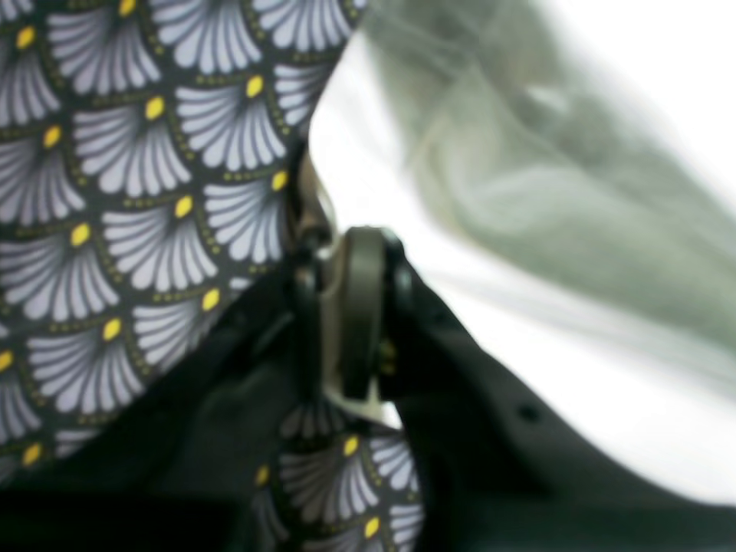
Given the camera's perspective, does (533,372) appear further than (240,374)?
Yes

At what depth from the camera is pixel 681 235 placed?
135mm

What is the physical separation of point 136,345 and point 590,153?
5.75 inches

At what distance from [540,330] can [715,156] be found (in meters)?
0.076

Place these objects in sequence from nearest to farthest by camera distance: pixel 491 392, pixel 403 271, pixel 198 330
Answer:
pixel 491 392, pixel 403 271, pixel 198 330

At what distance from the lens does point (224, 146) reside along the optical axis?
11.6cm

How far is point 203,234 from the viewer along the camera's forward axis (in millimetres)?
116

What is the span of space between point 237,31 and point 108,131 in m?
0.046

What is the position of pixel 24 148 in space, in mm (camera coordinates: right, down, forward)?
(-93, -34, 105)

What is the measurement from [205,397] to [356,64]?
10.1 centimetres

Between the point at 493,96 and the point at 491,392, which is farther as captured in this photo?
the point at 493,96

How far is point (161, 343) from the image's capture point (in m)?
0.115

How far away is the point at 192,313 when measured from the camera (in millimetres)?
116

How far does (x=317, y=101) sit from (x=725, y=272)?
136 mm

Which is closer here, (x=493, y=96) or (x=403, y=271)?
(x=403, y=271)

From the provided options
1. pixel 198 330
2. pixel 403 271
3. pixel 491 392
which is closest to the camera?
pixel 491 392

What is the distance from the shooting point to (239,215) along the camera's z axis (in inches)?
4.64

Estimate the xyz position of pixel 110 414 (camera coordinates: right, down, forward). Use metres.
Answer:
(-0.073, 0.039, 0.112)

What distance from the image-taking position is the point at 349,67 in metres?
0.121

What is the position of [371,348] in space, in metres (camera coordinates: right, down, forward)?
(0.001, 0.017, 0.098)

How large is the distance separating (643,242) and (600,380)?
4.5 cm

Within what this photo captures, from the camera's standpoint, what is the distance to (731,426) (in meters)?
0.139

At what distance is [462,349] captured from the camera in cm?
7.7
